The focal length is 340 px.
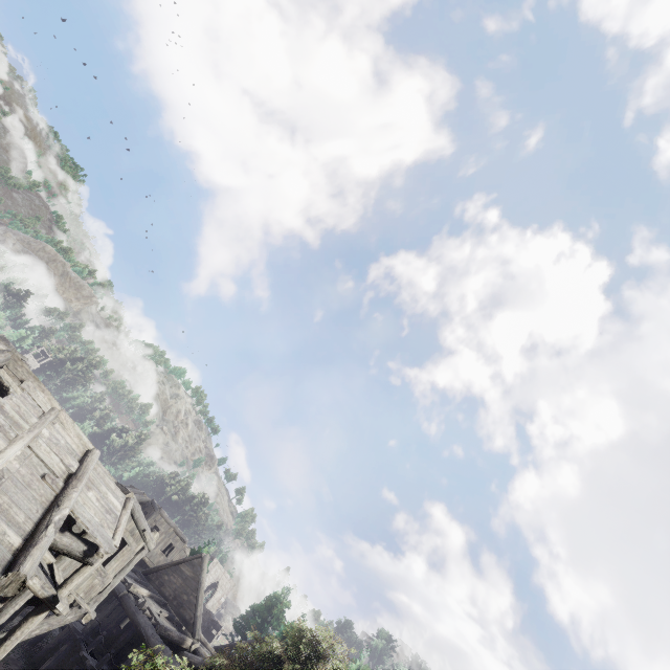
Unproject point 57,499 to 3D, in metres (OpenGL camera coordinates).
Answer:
(-8.22, -4.88, -9.91)

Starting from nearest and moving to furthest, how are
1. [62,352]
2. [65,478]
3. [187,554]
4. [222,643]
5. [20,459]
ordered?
1. [20,459]
2. [65,478]
3. [187,554]
4. [222,643]
5. [62,352]

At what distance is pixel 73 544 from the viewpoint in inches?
413

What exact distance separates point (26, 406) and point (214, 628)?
47660 mm

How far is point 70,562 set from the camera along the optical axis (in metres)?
12.3

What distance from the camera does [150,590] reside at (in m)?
20.9

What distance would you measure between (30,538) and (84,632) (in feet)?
47.3

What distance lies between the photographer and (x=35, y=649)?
66.9 ft

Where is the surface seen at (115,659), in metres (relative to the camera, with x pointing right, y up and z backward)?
(-11.64, -17.20, -17.78)

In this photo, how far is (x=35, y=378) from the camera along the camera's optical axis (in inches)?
473

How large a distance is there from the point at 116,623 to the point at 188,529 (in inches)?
2662

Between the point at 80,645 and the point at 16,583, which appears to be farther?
the point at 80,645

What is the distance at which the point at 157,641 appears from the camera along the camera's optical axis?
50.8 ft

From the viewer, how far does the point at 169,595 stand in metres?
20.6

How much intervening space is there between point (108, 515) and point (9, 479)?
398 centimetres

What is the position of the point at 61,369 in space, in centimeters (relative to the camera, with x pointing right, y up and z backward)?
(-5618, -698, -6875)

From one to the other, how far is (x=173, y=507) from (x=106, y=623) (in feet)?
221

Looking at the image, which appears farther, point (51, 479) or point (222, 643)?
point (222, 643)

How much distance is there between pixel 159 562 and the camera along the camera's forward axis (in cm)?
2958

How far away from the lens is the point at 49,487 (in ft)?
33.1

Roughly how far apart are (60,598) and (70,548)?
4.36ft

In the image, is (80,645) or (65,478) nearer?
(65,478)

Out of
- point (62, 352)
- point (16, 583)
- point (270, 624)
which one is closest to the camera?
point (16, 583)
